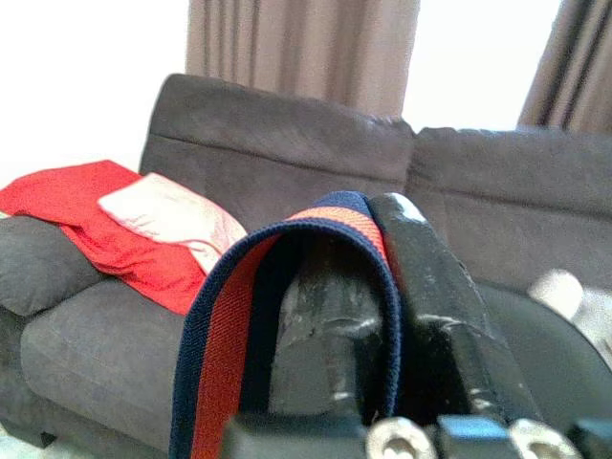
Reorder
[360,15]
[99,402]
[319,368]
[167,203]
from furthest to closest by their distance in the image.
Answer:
[360,15] > [167,203] > [99,402] > [319,368]

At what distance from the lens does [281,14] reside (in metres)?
1.286

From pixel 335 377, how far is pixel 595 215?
1120mm

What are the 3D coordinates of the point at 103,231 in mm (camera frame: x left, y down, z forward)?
(472, 18, 890)

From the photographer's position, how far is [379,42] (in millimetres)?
1192

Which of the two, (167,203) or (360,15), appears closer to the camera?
(167,203)

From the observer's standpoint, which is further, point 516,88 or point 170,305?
point 516,88

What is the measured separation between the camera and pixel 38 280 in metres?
0.810

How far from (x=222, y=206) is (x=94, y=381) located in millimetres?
561

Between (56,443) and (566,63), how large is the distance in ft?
5.620

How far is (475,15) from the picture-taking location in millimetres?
1129

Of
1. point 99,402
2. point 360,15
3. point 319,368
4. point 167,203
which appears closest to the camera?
point 319,368

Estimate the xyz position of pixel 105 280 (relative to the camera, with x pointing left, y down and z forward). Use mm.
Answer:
(477, 134, 908)

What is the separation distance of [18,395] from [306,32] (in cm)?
128.0

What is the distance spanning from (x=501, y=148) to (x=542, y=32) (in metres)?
0.411

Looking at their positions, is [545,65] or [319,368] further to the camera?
[545,65]

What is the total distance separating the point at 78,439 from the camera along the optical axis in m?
0.882

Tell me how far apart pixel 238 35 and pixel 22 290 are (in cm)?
101.4

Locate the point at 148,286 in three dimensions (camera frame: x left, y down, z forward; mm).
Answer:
(357, 140, 866)

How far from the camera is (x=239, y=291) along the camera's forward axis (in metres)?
0.077

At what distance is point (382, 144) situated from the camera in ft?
3.451

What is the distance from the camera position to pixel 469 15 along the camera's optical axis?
1139 mm

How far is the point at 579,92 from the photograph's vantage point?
42.28 inches
